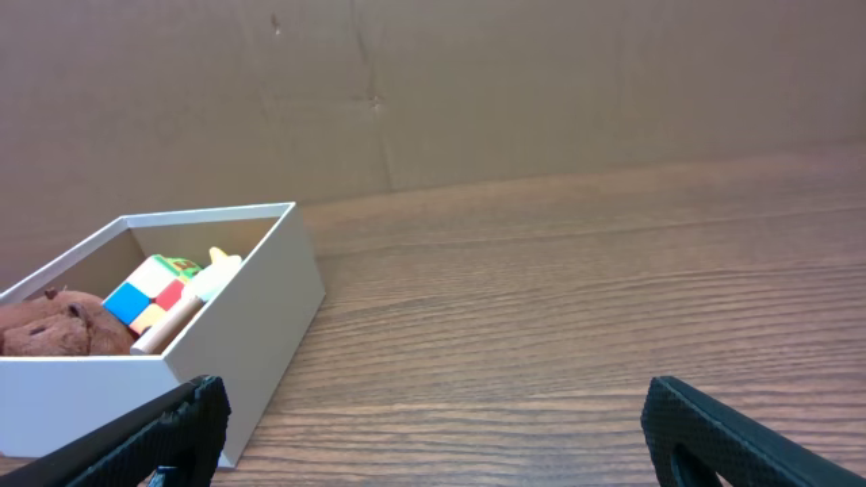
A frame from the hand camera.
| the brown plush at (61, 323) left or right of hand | left |
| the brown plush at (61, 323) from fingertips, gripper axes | left by 24.9 cm; down by 10.1 cm; forward by 17.0 cm |
